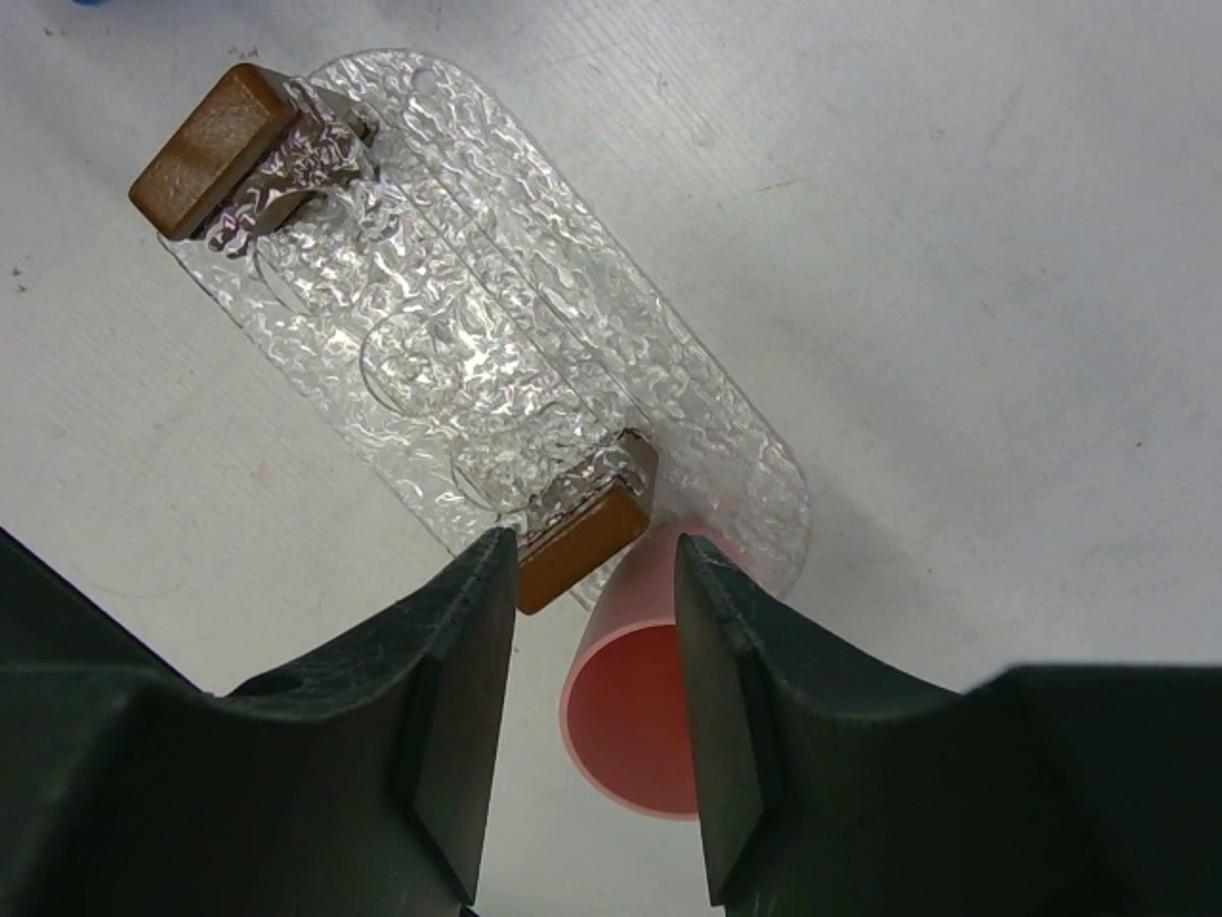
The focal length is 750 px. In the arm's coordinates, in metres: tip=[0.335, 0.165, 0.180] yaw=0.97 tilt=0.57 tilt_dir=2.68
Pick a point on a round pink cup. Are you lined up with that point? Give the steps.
Round pink cup: pixel (621, 702)
Going straight down, the gripper lands at: (635, 373)
Gap right in the picture ≈ 0.001 m
Gap up in the picture ≈ -0.107 m
Picture right, in the arm's axes = (cos(yaw), sin(yaw)) = (cos(0.97), sin(0.97)) = (0.565, 0.825)
Picture up, in the arm's axes = (-sin(yaw), cos(yaw)) = (-0.825, 0.565)
Move = gap right × picture right + gap up × picture up = 0.001 × (0.565, 0.825) + (-0.107) × (-0.825, 0.565) = (0.089, -0.060) m
Target = tip + move = (0.335, 0.165) + (0.089, -0.060) = (0.424, 0.105) m
Length of the move = √(0.089² + (-0.060)²) = 0.107 m
Lined up (within 0.02 m)? 0.107 ≥ 0.02, so no
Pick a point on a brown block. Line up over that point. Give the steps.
Brown block: pixel (239, 119)
Going straight down, the gripper lands at: (635, 373)
Gap right in the picture ≈ -0.116 m
Gap up in the picture ≈ 0.091 m
Picture right, in the arm's axes = (cos(yaw), sin(yaw)) = (cos(0.97), sin(0.97)) = (0.565, 0.825)
Picture up, in the arm's axes = (-sin(yaw), cos(yaw)) = (-0.825, 0.565)
Move = gap right × picture right + gap up × picture up = -0.116 × (0.565, 0.825) + 0.091 × (-0.825, 0.565) = (-0.141, -0.044) m
Target = tip + move = (0.335, 0.165) + (-0.141, -0.044) = (0.194, 0.121) m
Length of the move = √((-0.141)² + (-0.044)²) = 0.148 m
Already lined up (within 0.02 m)? 0.148 ≥ 0.02, so no
